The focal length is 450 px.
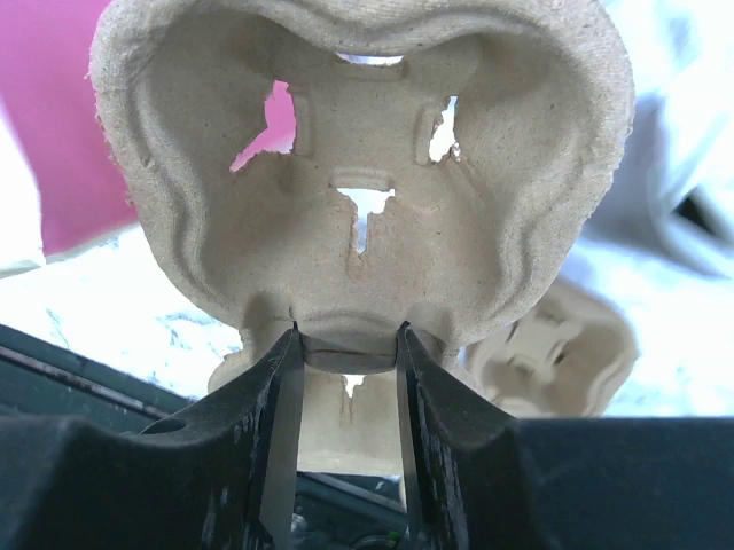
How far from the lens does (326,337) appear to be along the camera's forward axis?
0.14 meters

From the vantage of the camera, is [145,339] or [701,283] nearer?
[701,283]

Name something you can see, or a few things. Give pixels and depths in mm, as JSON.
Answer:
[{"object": "pulp cup carrier", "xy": [361, 172], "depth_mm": 134}]

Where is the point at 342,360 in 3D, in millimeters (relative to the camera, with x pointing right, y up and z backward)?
(-9, -26, -142)

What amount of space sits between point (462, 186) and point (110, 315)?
38.7 cm

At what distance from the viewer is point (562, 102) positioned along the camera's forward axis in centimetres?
8.6

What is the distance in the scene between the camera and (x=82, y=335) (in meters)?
0.41

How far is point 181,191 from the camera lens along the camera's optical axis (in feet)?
0.33

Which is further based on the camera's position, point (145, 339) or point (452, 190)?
point (145, 339)

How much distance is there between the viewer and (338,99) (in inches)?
4.71

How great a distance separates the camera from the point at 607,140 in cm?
8.4

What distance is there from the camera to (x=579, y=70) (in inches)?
3.01

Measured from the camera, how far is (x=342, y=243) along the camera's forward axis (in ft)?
0.45

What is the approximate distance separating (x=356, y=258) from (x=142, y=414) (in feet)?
1.25

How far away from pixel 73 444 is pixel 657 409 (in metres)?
0.46

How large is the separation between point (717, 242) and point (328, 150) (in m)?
0.22

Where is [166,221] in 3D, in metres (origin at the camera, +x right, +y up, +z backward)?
(-0.047, 0.013, -0.104)

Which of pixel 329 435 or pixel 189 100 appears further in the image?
pixel 329 435
